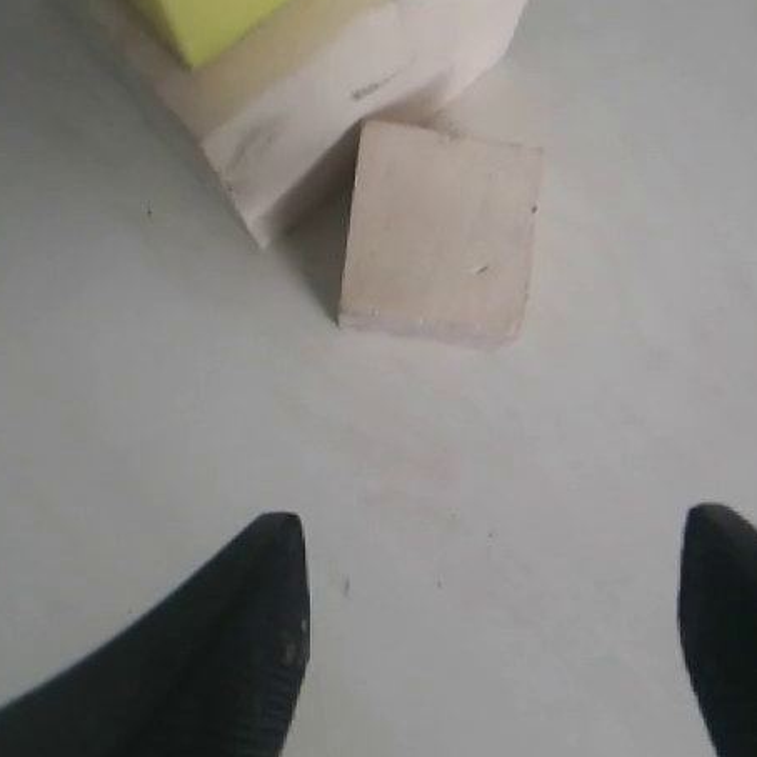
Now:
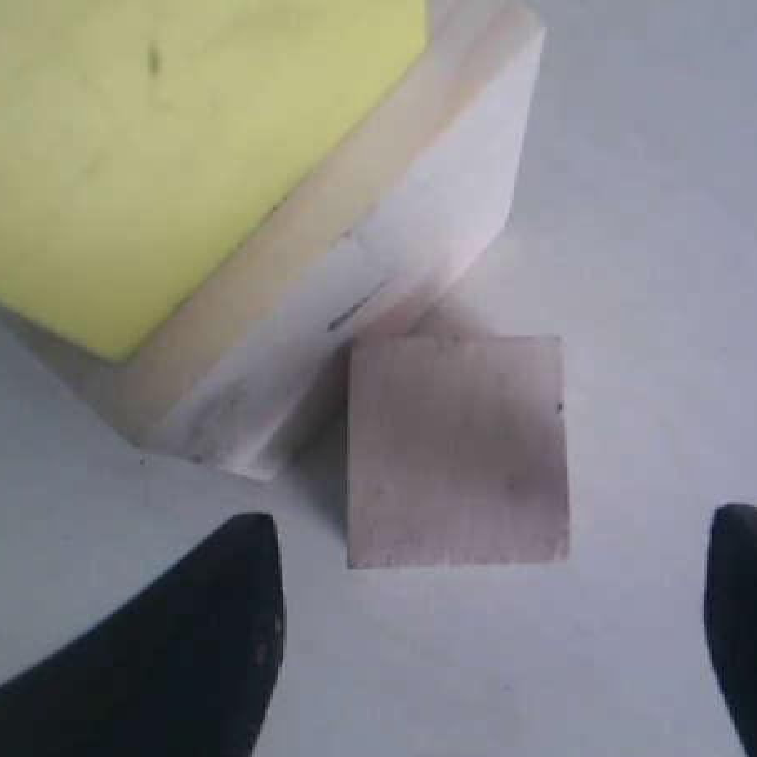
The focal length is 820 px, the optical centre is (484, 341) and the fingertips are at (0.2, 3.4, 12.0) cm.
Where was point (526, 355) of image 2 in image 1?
[512, 160]
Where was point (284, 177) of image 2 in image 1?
out of view
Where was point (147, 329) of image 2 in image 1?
[223, 43]
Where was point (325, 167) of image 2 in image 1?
out of view
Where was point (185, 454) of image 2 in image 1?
[225, 177]
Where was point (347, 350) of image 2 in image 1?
[359, 128]
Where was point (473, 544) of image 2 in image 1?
[444, 310]
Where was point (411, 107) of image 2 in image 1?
out of view
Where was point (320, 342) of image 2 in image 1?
[343, 109]
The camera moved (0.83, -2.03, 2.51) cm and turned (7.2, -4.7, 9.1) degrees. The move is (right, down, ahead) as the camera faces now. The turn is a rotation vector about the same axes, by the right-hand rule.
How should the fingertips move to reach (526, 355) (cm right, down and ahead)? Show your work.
Match in image 1: (512, 160)
Lens distortion: small
Without the rotation = (512, 160) rotated by (-7.2, 4.7, -9.1) degrees = (558, 257)
Parallax in y = 257 - 355 = -98 px
Pixels from centre = 257 - 341 = -84 px
Depth = (focal length * move down - pixels from centre * move ahead) / parallax = (820 * (-2.03) - (-84) * 2.51) / (-98) = (-1664.6 - (-210.84)) / (-98) = -1453.76 / (-98) = 14.8 cm
Right of the camera = (x - centre x) * depth / focal length = (526 - 484) * 14.8 / 820 = 0.8 cm
Down from the camera = (y - centre y) * depth / focal length = (355 - 341) * 14.8 / 820 = 0.3 cm
From the fingertips = (right, down, depth) - fingertips = (0.8, 0.3, 14.8) - (0.2, 3.4, 12.0) = (0.6, -3.1, 2.8) cm
Between the fingers? no
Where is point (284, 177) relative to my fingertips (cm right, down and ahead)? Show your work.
Match in image 1: out of view, so can't triangulate
Estimated depth ≈ 10.5 cm
Right of the camera = (x - centre x) * depth / focal length = (284 - 484) * 10.5 / 820 = -2.6 cm
Down from the camera = (y - centre y) * depth / focal length = (177 - 341) * 10.5 / 820 = -2.1 cm
From the fingertips = (right, down, depth) - fingertips = (-2.6, -2.1, 10.5) - (0.2, 3.4, 12.0) = (-2.8, -5.5, -1.5) cm
Between the fingers? no
